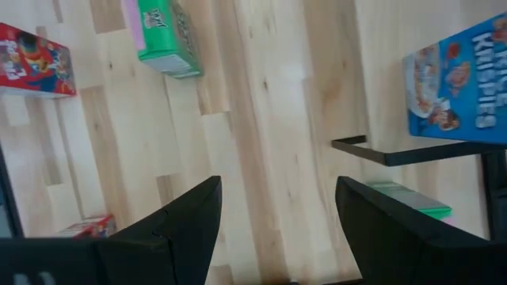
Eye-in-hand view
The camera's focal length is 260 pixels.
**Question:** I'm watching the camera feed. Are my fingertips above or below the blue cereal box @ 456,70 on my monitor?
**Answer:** below

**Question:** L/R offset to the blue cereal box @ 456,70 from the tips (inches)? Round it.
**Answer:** right by 5

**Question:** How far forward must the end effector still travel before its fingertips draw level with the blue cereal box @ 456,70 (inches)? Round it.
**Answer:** 3

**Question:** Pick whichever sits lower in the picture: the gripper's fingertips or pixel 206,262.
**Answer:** pixel 206,262

